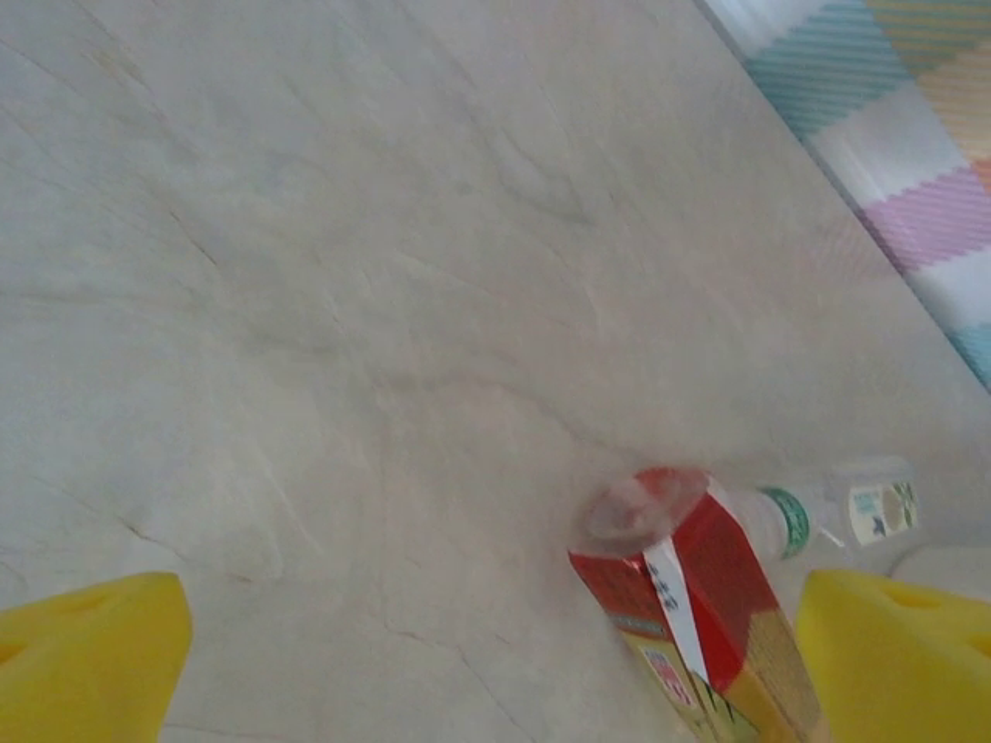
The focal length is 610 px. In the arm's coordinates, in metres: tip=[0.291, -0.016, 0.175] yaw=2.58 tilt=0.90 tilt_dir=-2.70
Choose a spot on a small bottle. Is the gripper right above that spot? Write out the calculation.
Small bottle: at (861, 503)
Spot straight below the gripper: (245, 567)
Offset right in the image ~ 0.311 m
Offset up in the image ~ 0.026 m
Image right, in the arm's axes = (cos(yaw), sin(yaw)) = (cos(2.58), sin(2.58)) = (-0.846, 0.533)
Image up, in the arm's axes = (-sin(yaw), cos(yaw)) = (-0.533, -0.846)
Move = offset right * image right + offset up * image up = 0.311 * (-0.846, 0.533) + 0.026 * (-0.533, -0.846) = (-0.277, 0.144) m
New position = tip + move = (0.291, -0.016) + (-0.277, 0.144) = (0.014, 0.128) m
Distance to move = sqrt((-0.277)**2 + 0.144**2) = 0.312 m
Lined up (within 0.02 m)? 0.312 >= 0.02, so no
